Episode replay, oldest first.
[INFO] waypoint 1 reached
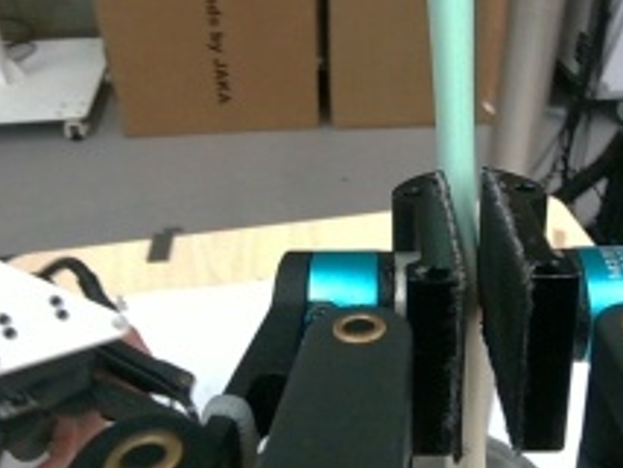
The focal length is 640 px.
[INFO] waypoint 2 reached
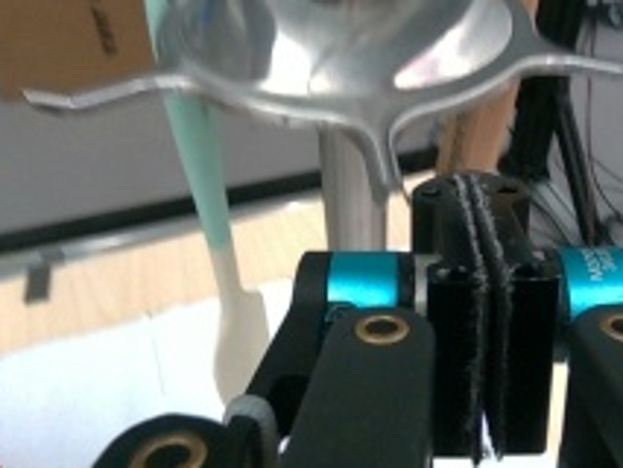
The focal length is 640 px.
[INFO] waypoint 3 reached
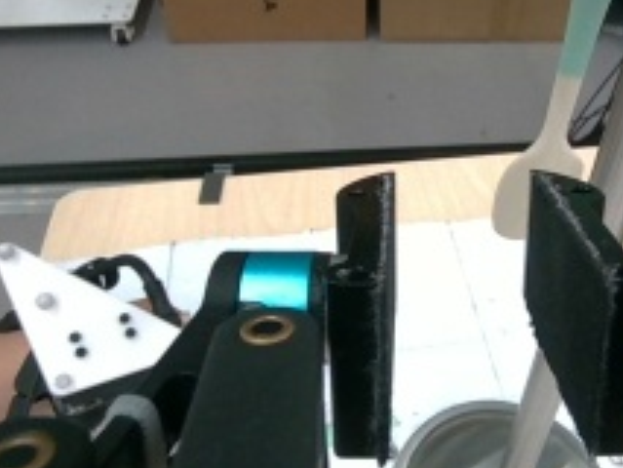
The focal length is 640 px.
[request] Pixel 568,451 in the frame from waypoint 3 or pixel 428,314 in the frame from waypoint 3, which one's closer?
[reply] Pixel 568,451 in the frame from waypoint 3.
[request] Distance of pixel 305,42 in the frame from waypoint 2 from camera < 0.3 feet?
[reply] No.
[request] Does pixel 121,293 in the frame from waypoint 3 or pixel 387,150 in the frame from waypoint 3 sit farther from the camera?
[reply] Pixel 387,150 in the frame from waypoint 3.
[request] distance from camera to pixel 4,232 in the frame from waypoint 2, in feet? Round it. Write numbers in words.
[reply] Five feet.
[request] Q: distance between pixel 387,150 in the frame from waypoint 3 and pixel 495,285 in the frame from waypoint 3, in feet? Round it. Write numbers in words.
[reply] Four feet.
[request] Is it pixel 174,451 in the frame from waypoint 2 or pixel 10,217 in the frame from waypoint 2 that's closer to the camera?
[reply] Pixel 174,451 in the frame from waypoint 2.
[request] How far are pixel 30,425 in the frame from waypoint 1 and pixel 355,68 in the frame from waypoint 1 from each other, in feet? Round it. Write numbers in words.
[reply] Six feet.
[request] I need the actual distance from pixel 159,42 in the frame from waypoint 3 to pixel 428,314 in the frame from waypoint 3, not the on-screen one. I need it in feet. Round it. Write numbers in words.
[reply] Six feet.
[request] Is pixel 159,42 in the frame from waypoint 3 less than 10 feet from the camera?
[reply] Yes.
